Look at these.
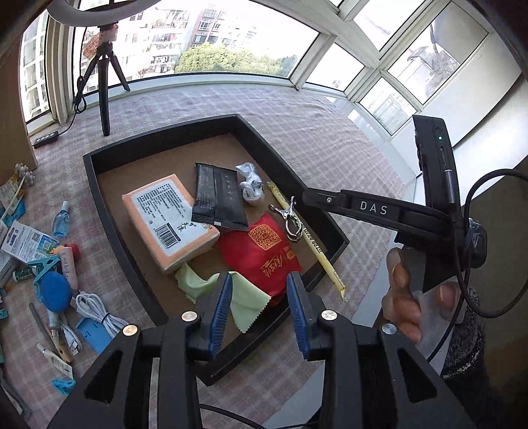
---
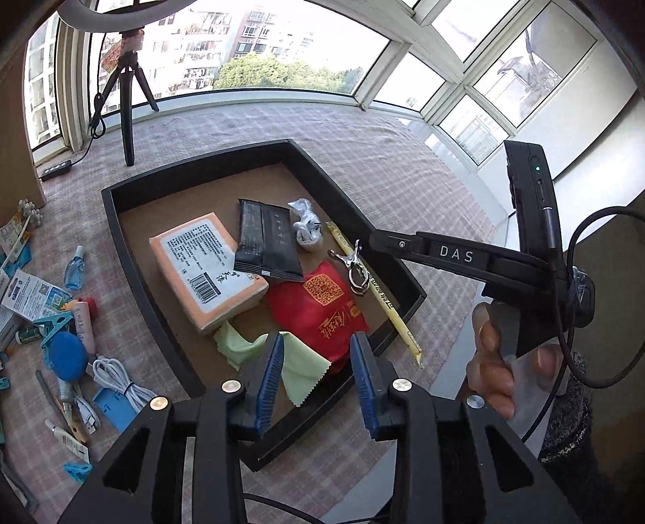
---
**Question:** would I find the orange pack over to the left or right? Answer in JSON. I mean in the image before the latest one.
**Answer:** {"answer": "left"}

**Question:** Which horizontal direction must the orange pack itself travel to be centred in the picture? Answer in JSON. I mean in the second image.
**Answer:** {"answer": "right"}

